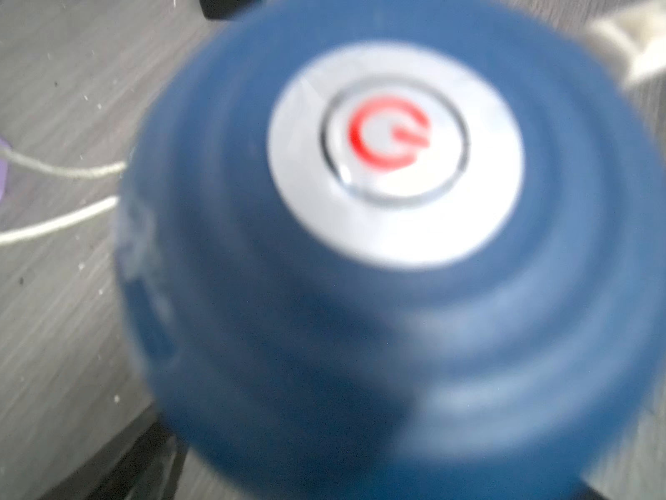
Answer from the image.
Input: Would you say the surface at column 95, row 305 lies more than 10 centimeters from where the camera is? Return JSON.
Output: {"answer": true}
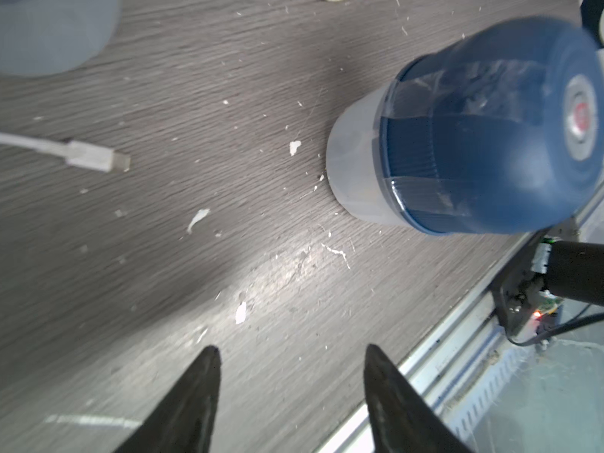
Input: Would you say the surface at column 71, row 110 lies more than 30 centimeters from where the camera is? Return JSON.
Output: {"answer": false}
